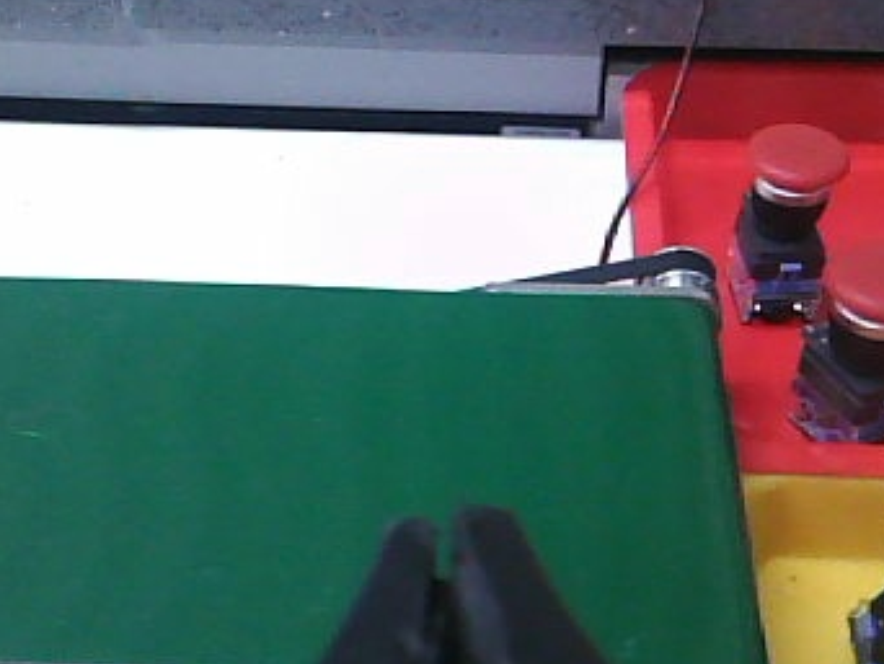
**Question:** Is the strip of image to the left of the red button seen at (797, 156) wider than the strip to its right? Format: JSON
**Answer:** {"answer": "yes"}

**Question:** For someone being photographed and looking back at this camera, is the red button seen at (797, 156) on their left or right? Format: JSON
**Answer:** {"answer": "left"}

